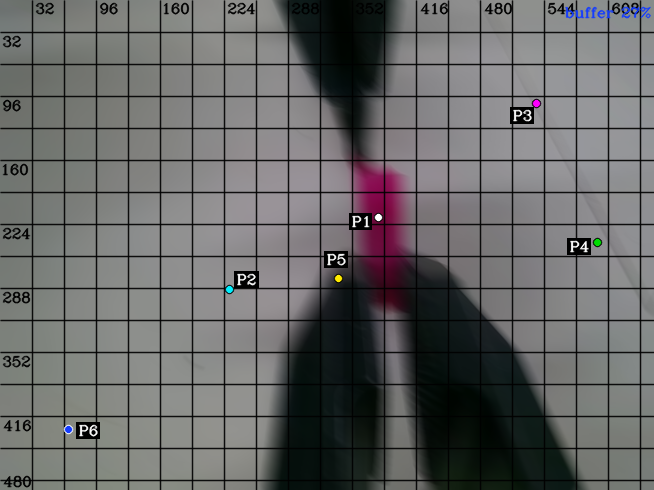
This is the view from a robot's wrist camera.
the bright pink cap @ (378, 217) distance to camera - 9.4 centimetres.
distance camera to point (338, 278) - 8.0 centimetres.
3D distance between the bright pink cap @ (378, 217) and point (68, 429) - 13.9 centimetres.
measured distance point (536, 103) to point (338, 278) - 26.2 centimetres.
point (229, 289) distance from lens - 17.6 centimetres.
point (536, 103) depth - 27.3 centimetres.
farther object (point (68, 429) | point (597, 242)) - Point (597, 242).
